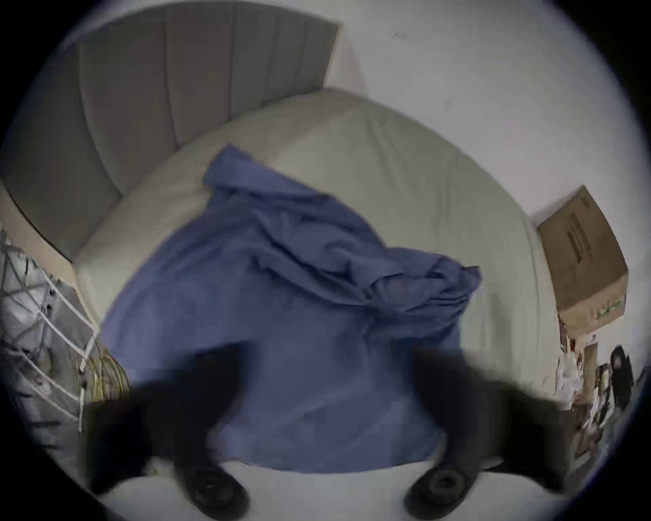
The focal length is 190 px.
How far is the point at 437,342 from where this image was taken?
0.216m

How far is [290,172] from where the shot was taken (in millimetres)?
314

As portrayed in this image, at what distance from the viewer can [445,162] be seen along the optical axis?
1.724 feet

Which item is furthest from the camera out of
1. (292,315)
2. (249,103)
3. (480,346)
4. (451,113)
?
(451,113)

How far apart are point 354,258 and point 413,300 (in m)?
0.100

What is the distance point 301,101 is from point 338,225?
54.4 cm

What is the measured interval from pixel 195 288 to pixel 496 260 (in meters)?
0.607

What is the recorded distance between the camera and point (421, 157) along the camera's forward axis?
18.93 inches

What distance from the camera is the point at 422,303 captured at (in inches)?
9.83

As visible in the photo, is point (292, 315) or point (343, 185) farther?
point (343, 185)

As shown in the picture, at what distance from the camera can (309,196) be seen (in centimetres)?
27.7

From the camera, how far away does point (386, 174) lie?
378 millimetres

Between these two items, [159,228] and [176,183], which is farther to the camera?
[176,183]

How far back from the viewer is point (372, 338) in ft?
0.666

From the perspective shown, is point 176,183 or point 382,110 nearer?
point 176,183

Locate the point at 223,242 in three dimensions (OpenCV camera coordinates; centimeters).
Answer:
(-13.2, -2.5, 22.7)

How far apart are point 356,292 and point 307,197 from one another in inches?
6.14

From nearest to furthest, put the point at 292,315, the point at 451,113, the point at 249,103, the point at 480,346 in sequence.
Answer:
the point at 292,315 < the point at 480,346 < the point at 249,103 < the point at 451,113

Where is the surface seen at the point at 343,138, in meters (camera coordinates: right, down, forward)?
(0.043, -0.306, 0.416)

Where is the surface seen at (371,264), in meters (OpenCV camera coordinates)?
(0.060, 0.005, 0.251)

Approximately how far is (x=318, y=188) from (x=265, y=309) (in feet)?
0.698

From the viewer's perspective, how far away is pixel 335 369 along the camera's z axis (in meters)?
0.189

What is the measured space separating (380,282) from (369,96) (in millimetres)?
958
